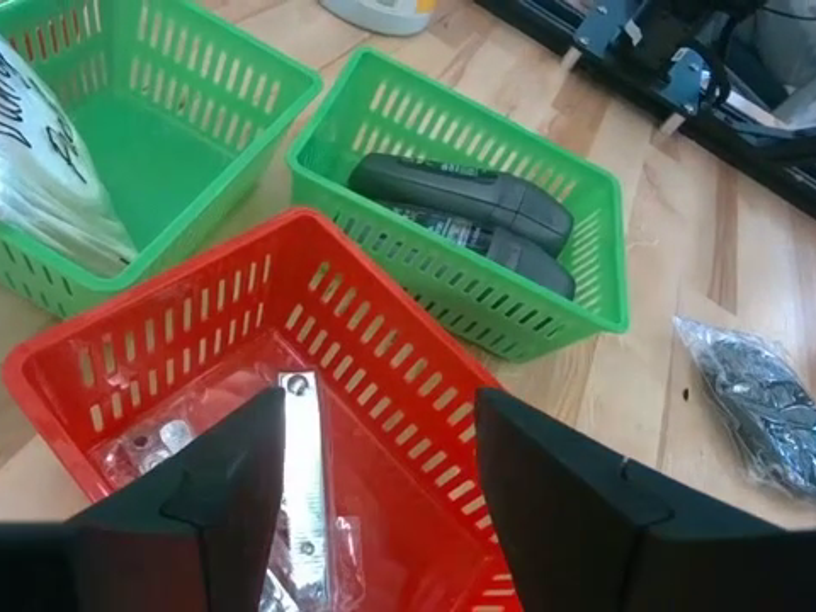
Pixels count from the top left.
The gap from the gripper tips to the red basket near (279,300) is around 116 millimeters.
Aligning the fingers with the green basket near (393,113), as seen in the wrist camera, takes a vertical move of 55 millimeters up.
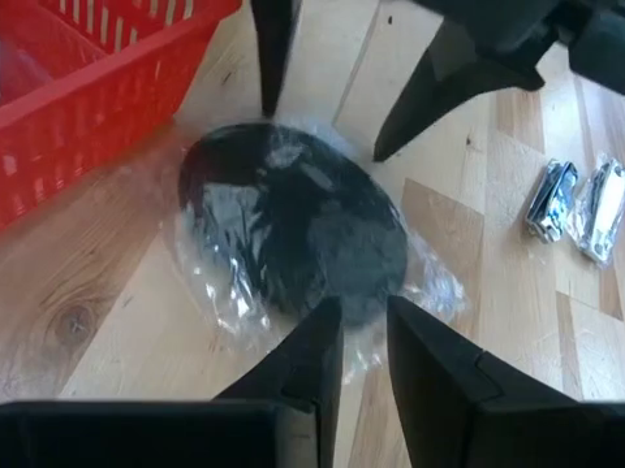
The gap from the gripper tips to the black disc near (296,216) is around 66 millimeters.
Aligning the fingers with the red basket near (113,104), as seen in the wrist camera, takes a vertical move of 50 millimeters up.
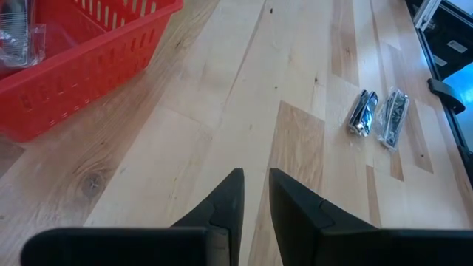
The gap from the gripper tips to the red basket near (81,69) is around 93 millimeters.
